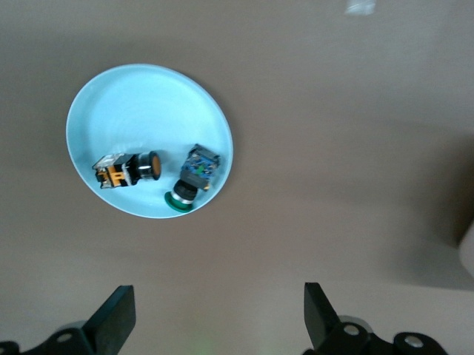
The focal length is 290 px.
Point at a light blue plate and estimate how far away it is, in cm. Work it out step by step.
Position in the image: (137, 107)
Edges: (89, 82), (209, 201)
Size in the image = √((209 − 89)² + (201 − 82)²) = 169 px
True size ≈ 18.8 cm
Depth = focal length × true size / size in the image = 290 × 18.8 / 169 = 32.3 cm
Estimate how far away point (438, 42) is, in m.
0.30
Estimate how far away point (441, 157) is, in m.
0.36
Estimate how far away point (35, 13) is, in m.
0.28
